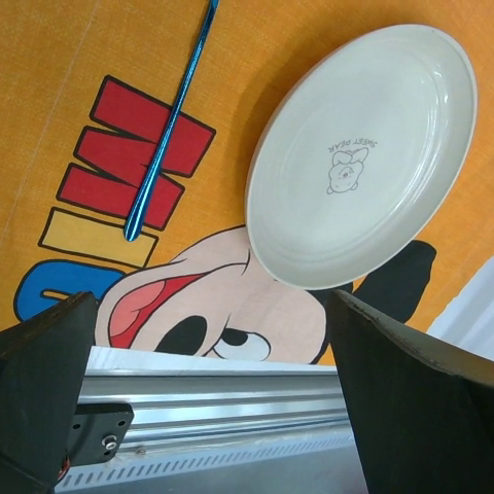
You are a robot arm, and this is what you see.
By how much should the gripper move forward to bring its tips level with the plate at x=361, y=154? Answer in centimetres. 16.9 centimeters
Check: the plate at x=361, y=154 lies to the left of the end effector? no
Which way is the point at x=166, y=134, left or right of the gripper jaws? left
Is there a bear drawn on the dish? Yes, there is.
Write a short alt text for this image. A white oval dish and a shiny blue metal utensil lie on an orange cartoon-print cloth in front of a gripper.
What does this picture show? It shows a tabletop covered with a bright cartoon cloth, with a pale oval dish and a thin blue utensil on it, seen from between two dark gripper fingers.
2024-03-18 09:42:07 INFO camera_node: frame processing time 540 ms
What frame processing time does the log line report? 540 ms
